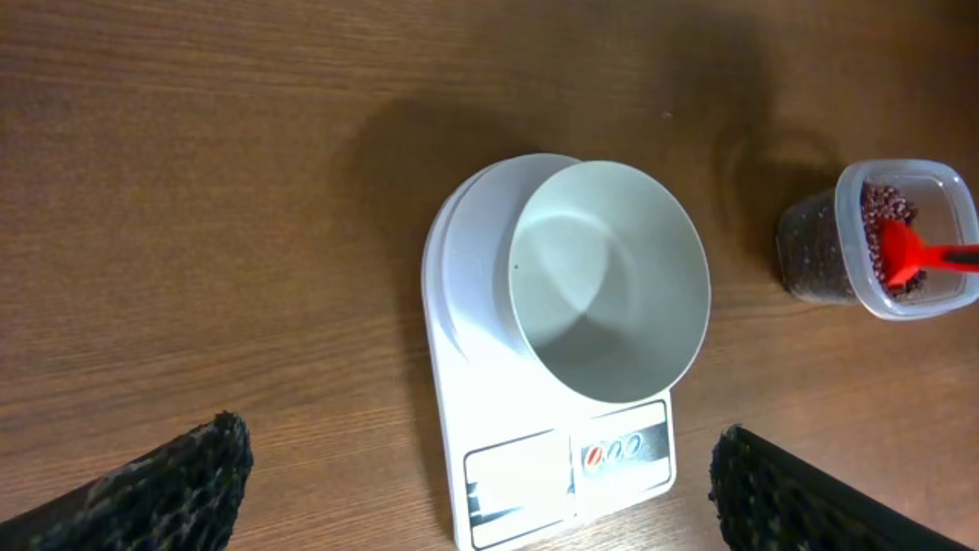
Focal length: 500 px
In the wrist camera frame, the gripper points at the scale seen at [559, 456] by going down.
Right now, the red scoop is 43.6 centimetres from the gripper tips.
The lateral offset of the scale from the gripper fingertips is 4.1 centimetres to the right.
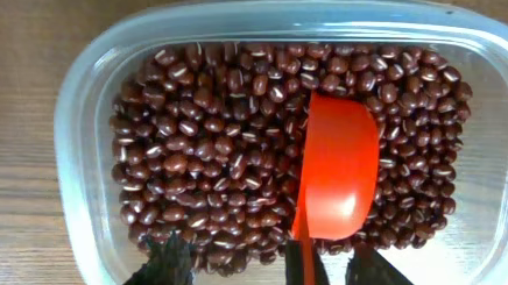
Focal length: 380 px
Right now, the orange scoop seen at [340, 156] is 4.9 centimetres from the gripper tips.
